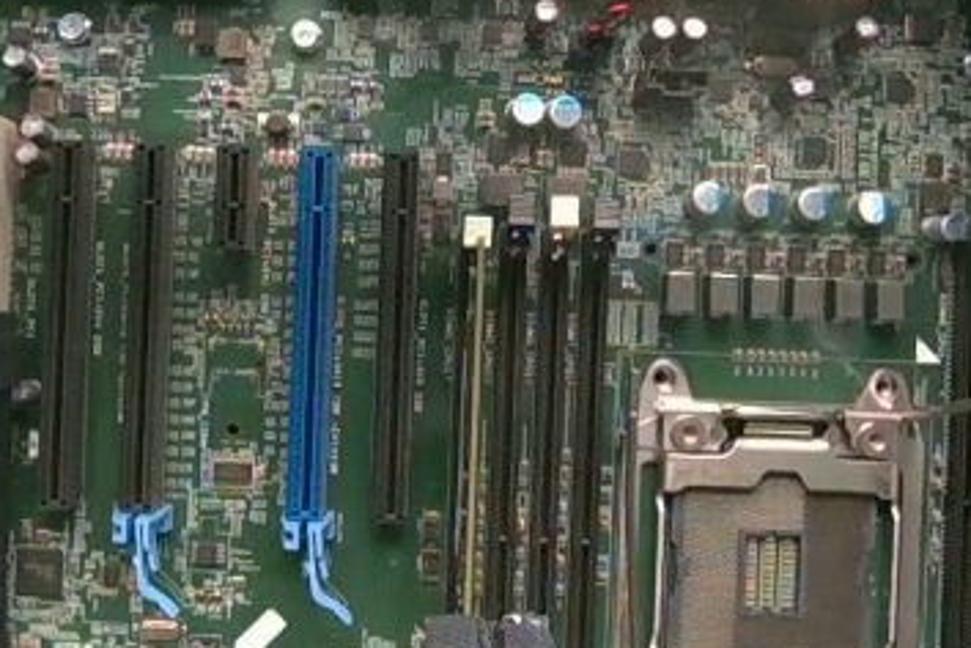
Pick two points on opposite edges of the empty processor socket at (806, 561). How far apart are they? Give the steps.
Real span ≈ 6.6 cm
Edges: (659, 558), (920, 565)
Apparent span = √((920 − 659)² + (565 − 558)²) = 261 px
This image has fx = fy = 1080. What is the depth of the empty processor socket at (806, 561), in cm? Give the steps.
Distance = focal length × real span ÷ apparent span = 1080 × 6.6 ÷ 261 = 27.3 cm
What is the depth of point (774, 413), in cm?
26.9
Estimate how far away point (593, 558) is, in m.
0.270
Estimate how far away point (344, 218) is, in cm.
27.3
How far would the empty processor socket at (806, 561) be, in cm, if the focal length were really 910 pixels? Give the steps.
Distance = focal length × real span ÷ apparent span = 910 × 6.6 ÷ 261 = 23.0 cm
